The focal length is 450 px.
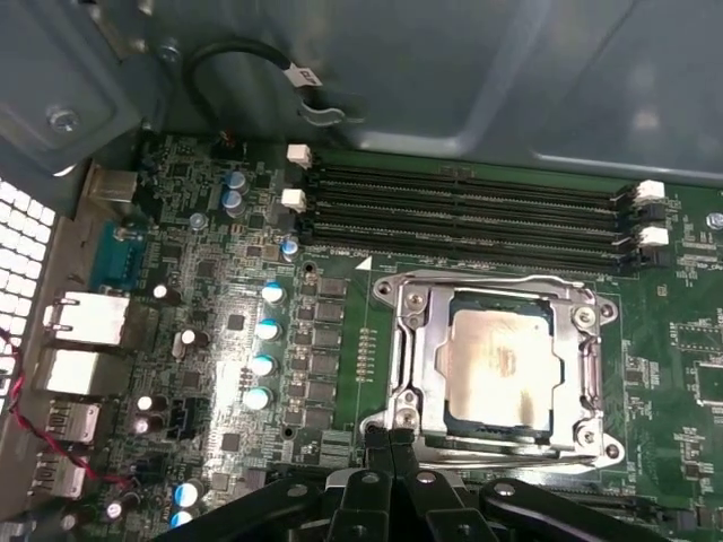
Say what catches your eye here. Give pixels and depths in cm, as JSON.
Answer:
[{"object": "small capacitors", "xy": [266, 328], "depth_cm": 17.3}, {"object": "cpu cover", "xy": [411, 351], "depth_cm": 17.6}, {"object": "green motherboard", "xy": [226, 293], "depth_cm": 18.5}]

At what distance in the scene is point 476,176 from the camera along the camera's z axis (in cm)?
20.0

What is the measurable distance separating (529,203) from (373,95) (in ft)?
0.273

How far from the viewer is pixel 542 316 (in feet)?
0.597

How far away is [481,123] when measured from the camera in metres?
0.180

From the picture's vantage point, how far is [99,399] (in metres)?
0.158

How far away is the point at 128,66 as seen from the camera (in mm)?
137

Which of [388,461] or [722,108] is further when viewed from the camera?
[722,108]

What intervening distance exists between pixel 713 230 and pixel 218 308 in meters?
0.219

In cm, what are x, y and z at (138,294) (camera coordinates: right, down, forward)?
(-9.0, 0.7, 18.3)

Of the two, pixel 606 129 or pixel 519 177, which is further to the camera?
pixel 519 177

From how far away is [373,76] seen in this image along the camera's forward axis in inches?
6.40

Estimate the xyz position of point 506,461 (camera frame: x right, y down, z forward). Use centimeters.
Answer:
(5.6, 7.1, 17.0)

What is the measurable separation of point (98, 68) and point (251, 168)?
78mm

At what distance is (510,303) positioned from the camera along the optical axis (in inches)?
7.29

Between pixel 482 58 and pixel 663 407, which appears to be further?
pixel 663 407

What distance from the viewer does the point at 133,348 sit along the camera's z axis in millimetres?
163

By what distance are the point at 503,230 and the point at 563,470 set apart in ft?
0.322
